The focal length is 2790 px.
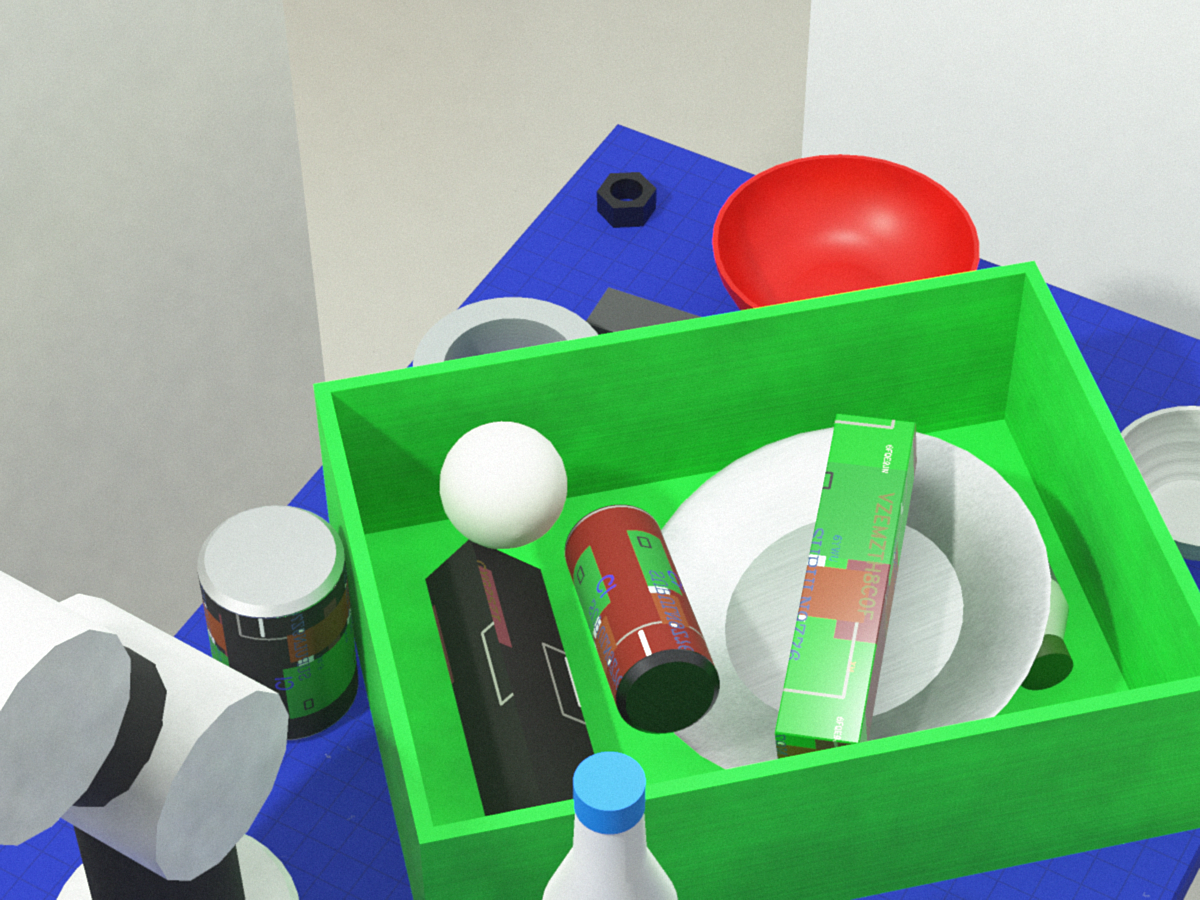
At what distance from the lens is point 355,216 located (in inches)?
118.53

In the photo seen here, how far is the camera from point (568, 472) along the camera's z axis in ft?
5.108

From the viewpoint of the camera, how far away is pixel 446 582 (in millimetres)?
1471

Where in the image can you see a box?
[848,587]

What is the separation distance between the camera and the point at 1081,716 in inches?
52.09

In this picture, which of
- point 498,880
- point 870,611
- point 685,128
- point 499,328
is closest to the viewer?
point 498,880

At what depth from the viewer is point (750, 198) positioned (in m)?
1.687

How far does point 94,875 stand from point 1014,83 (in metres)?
1.021

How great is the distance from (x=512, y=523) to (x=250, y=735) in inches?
10.07

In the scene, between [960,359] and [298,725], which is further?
[960,359]

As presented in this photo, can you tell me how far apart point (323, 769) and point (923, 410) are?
40.3cm

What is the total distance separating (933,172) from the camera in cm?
211.6

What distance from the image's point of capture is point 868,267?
1.697 metres

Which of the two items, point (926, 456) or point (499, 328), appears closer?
point (926, 456)

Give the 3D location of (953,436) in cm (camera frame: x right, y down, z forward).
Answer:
(20.3, -0.8, 160.3)

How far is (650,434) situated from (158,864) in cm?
45.5

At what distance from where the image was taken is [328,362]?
2861 millimetres

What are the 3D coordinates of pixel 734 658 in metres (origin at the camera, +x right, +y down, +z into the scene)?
(0.071, 0.110, 1.474)
